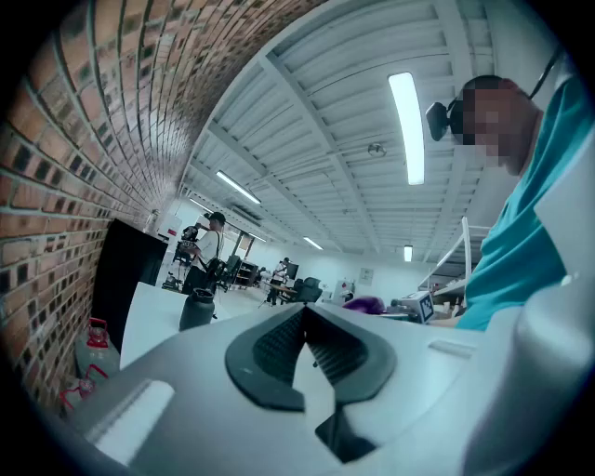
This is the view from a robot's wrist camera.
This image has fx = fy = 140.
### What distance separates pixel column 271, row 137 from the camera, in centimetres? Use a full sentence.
The depth of pixel column 271, row 137 is 188.9 centimetres.

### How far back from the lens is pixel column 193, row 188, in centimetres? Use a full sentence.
The distance from the camera to pixel column 193, row 188 is 399.7 centimetres.

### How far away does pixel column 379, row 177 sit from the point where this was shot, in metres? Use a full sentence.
In camera coordinates, pixel column 379, row 177 has a depth of 1.992 metres.

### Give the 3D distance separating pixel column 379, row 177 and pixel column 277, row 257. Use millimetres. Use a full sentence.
The distance of pixel column 379, row 177 from pixel column 277, row 257 is about 4008 millimetres.

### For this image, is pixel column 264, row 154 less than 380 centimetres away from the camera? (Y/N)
Y

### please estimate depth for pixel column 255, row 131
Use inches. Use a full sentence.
The distance between the lens and pixel column 255, row 131 is 72.2 inches.

